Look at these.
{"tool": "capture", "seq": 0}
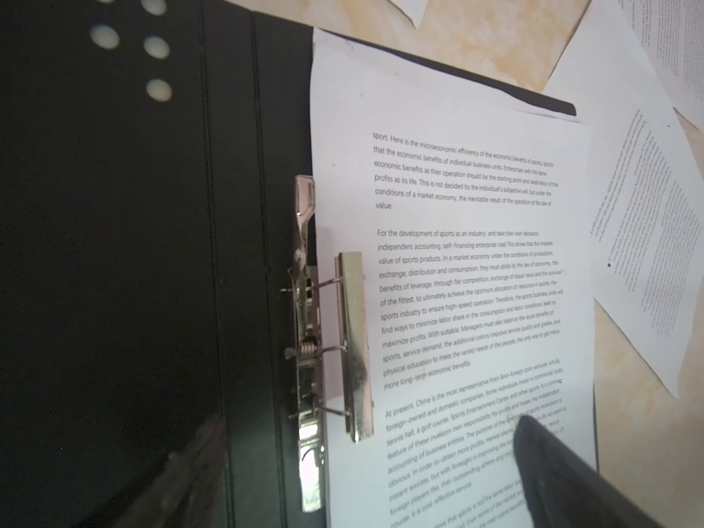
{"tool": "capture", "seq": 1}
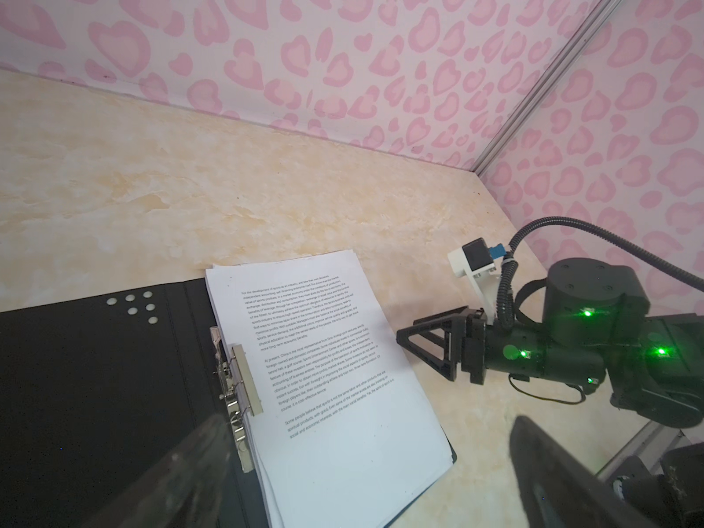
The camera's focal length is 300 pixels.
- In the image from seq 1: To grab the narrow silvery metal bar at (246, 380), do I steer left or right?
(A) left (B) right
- (A) left
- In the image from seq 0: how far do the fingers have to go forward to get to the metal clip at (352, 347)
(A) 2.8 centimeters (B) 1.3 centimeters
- (A) 2.8 centimeters
